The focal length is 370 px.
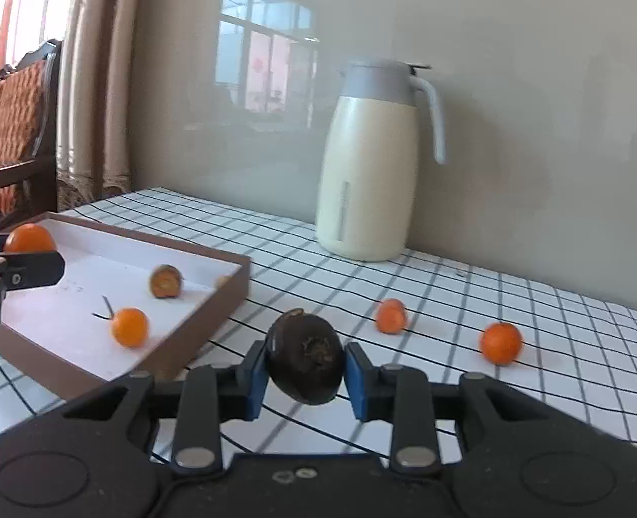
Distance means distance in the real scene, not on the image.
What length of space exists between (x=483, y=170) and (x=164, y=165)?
0.665 metres

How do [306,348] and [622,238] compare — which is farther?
[622,238]

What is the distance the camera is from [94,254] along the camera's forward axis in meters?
0.434

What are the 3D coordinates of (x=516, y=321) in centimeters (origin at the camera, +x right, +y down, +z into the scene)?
(24.0, 7.4, 40.5)

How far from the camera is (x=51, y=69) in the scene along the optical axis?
71.1cm

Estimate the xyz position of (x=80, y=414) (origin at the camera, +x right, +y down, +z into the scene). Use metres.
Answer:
(-0.053, 0.035, 0.066)

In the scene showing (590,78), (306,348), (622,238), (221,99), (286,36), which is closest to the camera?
(306,348)

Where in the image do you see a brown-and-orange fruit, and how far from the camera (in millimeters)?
(165, 281), 364 millimeters

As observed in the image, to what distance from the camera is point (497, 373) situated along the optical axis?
0.312 m

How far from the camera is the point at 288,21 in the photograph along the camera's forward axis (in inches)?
22.81

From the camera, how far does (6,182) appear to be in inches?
26.07

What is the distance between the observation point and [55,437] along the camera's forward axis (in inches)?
2.03

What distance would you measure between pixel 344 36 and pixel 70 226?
518 millimetres

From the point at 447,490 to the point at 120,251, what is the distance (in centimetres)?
46.0

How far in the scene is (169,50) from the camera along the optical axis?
0.701 metres

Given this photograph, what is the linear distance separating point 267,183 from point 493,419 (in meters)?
0.662

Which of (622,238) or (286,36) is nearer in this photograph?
(622,238)

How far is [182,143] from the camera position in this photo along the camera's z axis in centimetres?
75.4
